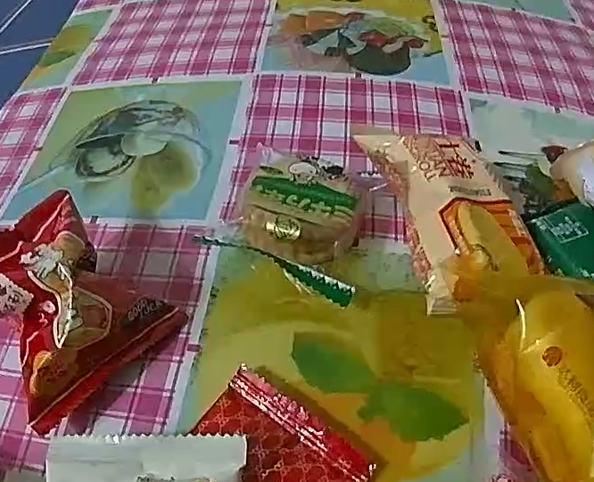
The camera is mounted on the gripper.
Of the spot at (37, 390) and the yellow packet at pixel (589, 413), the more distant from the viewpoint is the spot at (37, 390).
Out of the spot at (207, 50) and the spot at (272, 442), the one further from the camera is the spot at (207, 50).
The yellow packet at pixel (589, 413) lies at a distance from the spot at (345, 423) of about 0.088 metres.
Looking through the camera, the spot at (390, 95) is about 0.304 metres away.
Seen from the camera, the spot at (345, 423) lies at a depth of 0.184 metres.
